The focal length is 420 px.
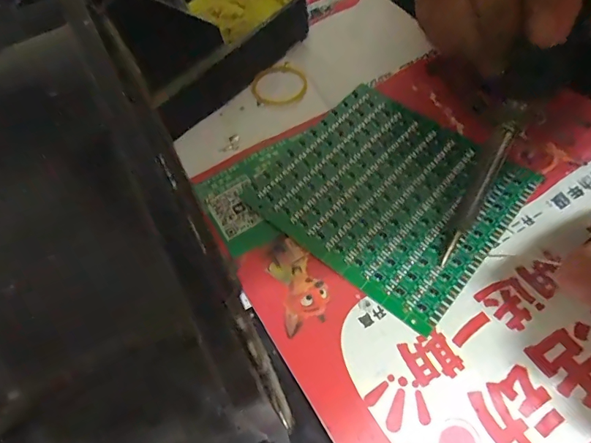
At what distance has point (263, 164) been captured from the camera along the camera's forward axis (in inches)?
8.10

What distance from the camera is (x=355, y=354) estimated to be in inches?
6.26

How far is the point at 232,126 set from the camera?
8.90 inches

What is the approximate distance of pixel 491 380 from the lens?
0.155 metres

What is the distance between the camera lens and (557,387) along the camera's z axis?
0.152 meters

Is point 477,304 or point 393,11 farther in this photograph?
point 393,11

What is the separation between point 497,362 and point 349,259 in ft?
0.215

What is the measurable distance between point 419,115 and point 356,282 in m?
0.098

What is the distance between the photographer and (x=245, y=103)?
23.5 centimetres

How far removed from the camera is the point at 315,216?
18.9cm

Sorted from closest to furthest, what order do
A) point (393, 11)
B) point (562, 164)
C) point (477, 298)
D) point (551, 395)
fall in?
point (551, 395) < point (477, 298) < point (562, 164) < point (393, 11)

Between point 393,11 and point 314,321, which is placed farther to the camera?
point 393,11

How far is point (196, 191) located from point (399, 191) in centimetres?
9.5

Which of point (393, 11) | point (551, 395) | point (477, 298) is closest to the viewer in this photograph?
point (551, 395)

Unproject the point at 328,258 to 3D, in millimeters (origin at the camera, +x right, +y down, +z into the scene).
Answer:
(14, 16, 179)

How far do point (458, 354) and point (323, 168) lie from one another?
9.8cm

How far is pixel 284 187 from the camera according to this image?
19.7cm

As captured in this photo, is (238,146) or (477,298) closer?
(477,298)

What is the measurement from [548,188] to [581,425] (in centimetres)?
9.9

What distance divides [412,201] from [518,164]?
0.180 ft

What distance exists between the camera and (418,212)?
18.8 cm

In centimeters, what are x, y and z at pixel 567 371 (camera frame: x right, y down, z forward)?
(9.7, 5.3, 15.4)

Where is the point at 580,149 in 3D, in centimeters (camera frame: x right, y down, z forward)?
(13.3, -3.4, 20.2)
